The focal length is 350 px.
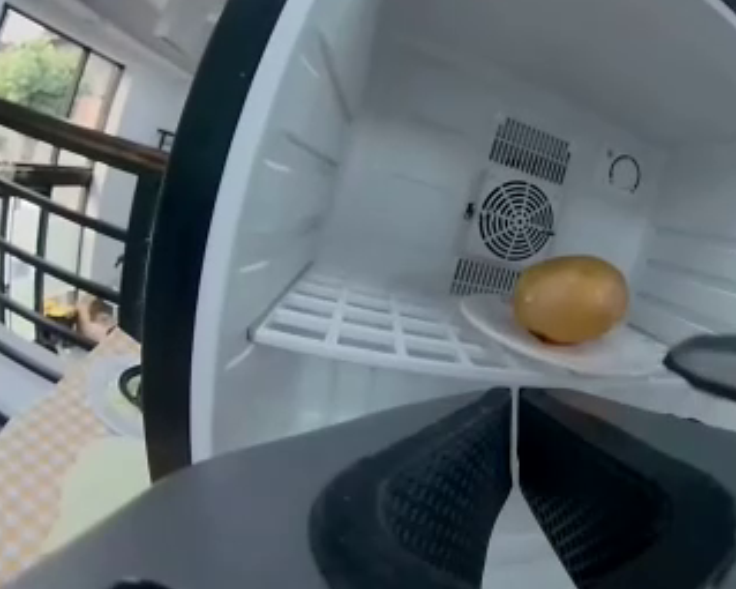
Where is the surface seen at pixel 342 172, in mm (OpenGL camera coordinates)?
(-26, 106, -307)

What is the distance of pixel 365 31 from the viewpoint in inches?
7.63

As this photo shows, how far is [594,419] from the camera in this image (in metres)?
0.077

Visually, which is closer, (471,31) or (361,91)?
(471,31)

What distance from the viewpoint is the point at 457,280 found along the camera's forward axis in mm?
339

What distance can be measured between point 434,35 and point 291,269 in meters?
0.221

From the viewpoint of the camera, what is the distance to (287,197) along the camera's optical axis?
0.574 ft

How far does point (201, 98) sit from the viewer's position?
0.367 ft

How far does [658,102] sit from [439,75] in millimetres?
208

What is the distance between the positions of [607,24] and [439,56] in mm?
162

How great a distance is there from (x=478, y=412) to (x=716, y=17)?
0.784 ft

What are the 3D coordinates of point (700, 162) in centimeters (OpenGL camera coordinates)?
(33.3, 12.7, -22.9)

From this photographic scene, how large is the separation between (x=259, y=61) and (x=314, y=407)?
32.5 centimetres

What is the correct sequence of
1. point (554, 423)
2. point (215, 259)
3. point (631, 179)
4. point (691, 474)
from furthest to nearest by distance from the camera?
1. point (631, 179)
2. point (215, 259)
3. point (554, 423)
4. point (691, 474)

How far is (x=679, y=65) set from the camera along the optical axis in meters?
0.139

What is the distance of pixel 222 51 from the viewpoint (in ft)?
0.350

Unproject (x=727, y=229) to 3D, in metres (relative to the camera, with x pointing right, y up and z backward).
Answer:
(0.321, 0.045, -0.200)

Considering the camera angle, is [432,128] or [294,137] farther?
[432,128]

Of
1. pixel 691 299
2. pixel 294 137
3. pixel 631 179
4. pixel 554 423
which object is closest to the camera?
pixel 554 423

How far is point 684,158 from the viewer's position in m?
0.251

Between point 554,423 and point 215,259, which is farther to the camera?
point 215,259

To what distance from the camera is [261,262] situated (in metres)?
0.166

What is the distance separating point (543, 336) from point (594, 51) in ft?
0.713
